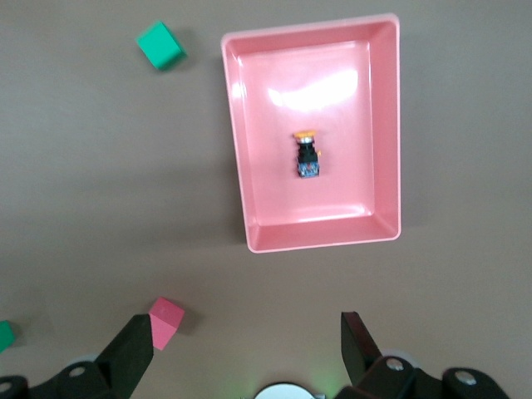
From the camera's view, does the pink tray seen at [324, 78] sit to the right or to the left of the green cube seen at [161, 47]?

right

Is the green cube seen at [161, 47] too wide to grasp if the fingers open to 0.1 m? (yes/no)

No

